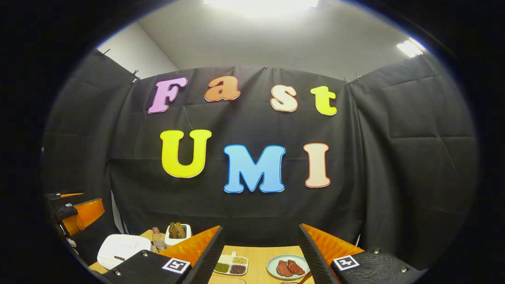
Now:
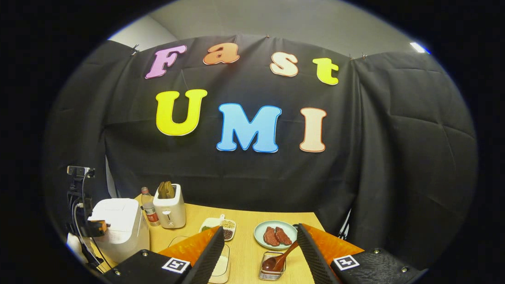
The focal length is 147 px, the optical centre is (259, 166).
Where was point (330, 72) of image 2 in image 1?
[328, 102]
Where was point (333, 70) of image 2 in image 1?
[330, 99]
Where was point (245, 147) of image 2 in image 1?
[252, 189]
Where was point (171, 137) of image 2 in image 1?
[179, 179]
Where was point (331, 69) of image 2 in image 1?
[329, 97]
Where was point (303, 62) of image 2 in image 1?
[301, 94]
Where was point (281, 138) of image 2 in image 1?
[287, 177]
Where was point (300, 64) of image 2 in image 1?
[299, 96]
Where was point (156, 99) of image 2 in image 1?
[160, 137]
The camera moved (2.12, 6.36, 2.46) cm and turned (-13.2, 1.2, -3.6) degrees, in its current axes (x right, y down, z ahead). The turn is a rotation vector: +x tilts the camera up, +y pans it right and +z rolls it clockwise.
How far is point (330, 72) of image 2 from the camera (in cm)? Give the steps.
Match in image 1: (328, 102)
Lens distortion: too large to triangulate
Estimated depth ≈ 75.5 cm
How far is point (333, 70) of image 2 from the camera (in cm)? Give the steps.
Match in image 1: (330, 99)
Lens distortion: too large to triangulate
Estimated depth ≈ 74.8 cm
